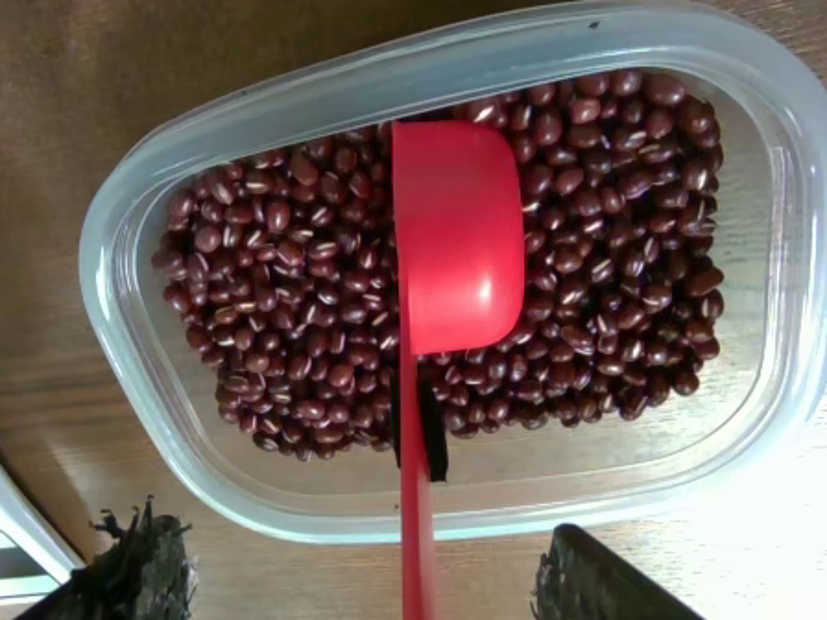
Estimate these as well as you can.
The gripper's remaining advance to be level with the red scoop seen at (x=456, y=183) is 0.056 metres.
The red scoop seen at (x=456, y=183) is positioned to the gripper's right.
In the wrist view, the vertical jog that puts the tool tip in line with the red scoop seen at (x=456, y=183) is 0.047 metres up.
